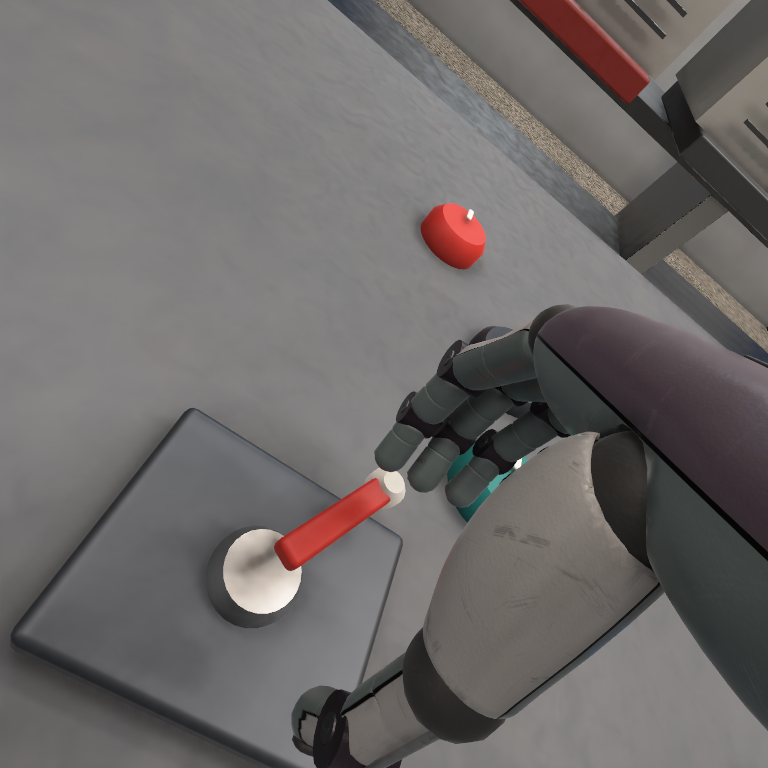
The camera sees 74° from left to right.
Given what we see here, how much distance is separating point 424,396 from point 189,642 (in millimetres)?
138

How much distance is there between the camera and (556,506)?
79 mm

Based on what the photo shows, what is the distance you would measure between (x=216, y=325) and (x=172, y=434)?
0.094 metres

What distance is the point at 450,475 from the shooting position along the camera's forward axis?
0.355 metres

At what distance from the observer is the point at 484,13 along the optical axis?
3.371 metres

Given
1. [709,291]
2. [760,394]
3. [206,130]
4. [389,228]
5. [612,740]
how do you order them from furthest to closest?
[709,291] > [389,228] > [206,130] > [612,740] > [760,394]

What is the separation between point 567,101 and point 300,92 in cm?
375.7

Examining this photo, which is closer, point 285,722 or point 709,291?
point 285,722

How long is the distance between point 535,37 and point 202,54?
373.9cm

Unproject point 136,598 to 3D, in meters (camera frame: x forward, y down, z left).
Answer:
(0.203, 0.086, 0.099)

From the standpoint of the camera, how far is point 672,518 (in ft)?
0.217

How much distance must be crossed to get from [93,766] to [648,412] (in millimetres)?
231

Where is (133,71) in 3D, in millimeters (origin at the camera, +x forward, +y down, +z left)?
(394, -243, 195)

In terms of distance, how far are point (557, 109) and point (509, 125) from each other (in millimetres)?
1695

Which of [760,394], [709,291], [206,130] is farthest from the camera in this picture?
[709,291]

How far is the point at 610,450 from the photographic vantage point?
3.15 inches

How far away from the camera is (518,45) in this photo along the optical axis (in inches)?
135.21

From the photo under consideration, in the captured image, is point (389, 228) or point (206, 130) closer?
point (206, 130)

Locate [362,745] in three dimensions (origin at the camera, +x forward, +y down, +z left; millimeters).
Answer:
(113, 81, 5)

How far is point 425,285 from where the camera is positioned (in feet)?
1.515

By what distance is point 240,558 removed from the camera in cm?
22.1

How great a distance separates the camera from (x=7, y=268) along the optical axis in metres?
0.264
